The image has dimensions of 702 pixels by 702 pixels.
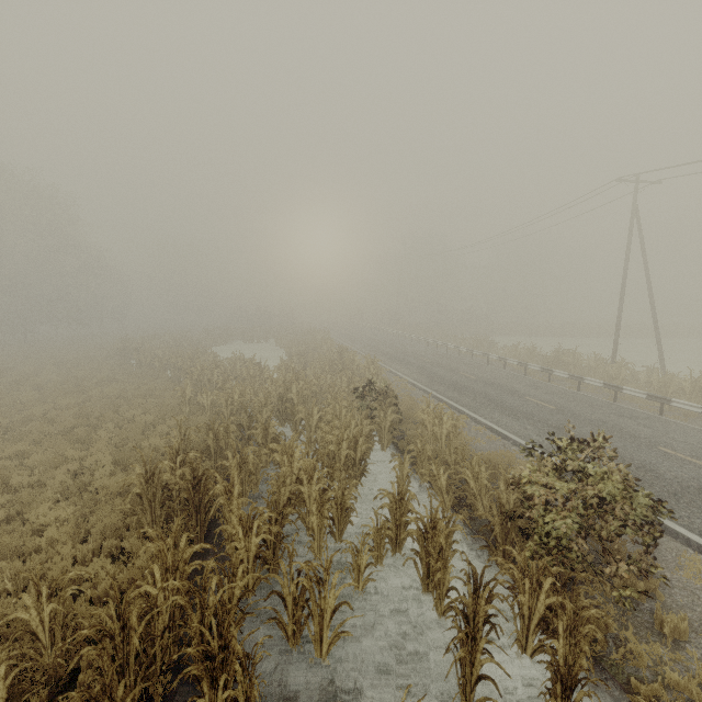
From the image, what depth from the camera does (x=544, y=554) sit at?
572cm

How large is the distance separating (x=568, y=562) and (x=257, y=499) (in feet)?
22.9

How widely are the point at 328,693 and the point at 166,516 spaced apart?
516 centimetres

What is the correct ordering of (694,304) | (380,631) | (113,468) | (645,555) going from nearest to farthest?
(380,631) < (645,555) < (113,468) < (694,304)

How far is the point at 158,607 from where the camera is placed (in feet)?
15.8

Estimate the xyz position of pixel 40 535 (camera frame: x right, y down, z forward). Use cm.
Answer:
(-683, 406, 771)

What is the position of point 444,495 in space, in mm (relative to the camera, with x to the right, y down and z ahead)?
(2275, 3499, 8516)

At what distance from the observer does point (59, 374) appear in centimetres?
2155

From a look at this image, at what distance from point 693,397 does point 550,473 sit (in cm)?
1357

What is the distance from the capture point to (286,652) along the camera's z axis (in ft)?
17.4

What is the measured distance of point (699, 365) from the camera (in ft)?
94.6

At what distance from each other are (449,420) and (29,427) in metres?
15.2

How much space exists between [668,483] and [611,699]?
6541 millimetres

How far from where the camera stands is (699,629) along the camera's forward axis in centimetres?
532

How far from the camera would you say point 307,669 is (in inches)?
199

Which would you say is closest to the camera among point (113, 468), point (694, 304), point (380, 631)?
point (380, 631)

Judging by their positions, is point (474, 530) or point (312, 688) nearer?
point (312, 688)

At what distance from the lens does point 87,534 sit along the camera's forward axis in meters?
7.74

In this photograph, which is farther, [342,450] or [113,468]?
[113,468]

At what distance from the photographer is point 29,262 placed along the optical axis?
34.2 meters

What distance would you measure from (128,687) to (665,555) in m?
9.18

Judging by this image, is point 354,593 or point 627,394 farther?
point 627,394
